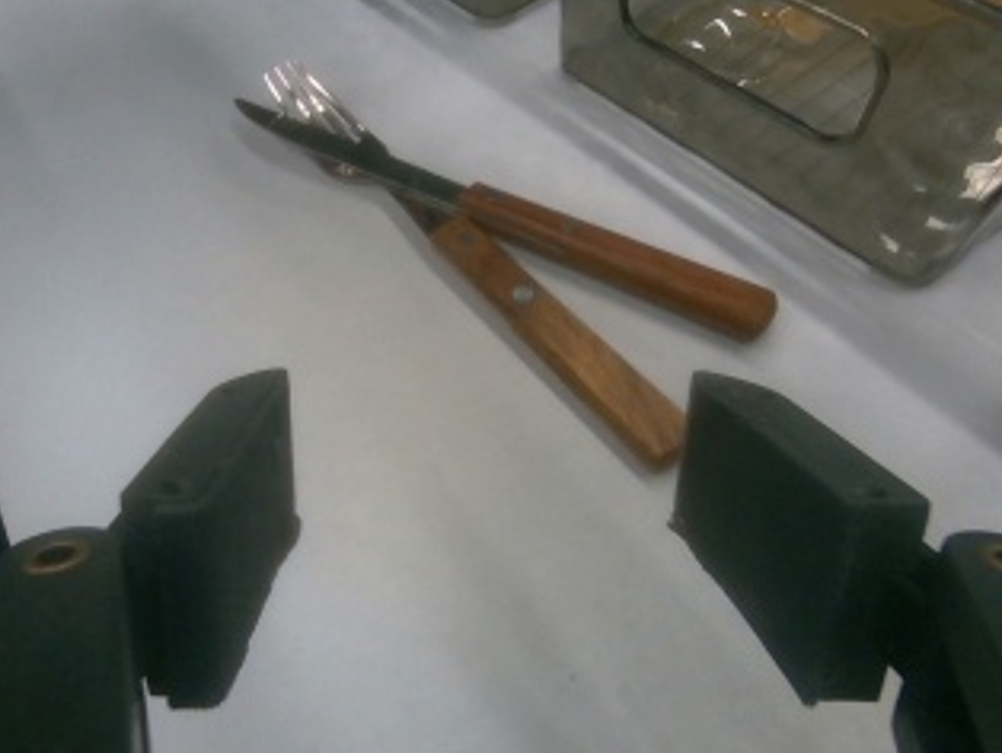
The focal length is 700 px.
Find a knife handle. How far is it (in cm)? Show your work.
Pixel: (719, 298)
Edge pixels: (461, 207), (770, 320)
Size in pixels = sqrt((770 - 461)^2 + (320 - 207)^2) = 329 px
Actual size: about 9.5 cm
Depth = focal length * actual size / size in pixels = 700 * 9.5 / 329 = 20.2 cm
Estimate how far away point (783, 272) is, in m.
0.20
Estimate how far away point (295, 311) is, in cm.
22.1
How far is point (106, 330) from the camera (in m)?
0.23
